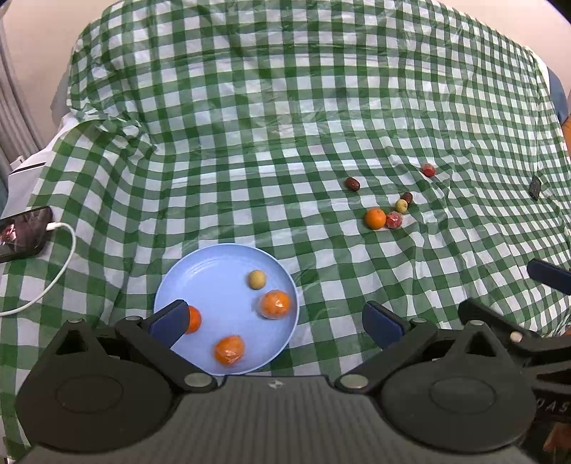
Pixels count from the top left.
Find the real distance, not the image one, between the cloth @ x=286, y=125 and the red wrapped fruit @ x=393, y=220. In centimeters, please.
Around 33.2 centimetres.

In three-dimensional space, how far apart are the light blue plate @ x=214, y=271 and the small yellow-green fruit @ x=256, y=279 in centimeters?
Around 6.9 centimetres.

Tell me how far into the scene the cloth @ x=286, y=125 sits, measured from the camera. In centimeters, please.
Around 58.7 centimetres.

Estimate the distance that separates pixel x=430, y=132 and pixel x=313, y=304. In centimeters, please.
Around 57.8 centimetres.

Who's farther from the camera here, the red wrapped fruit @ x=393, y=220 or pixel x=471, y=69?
Pixel x=471, y=69.

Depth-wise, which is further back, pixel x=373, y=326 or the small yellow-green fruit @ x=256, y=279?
The small yellow-green fruit @ x=256, y=279.

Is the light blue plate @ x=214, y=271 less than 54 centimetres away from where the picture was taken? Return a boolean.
True

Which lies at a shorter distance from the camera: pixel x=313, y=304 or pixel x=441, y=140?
Pixel x=313, y=304.

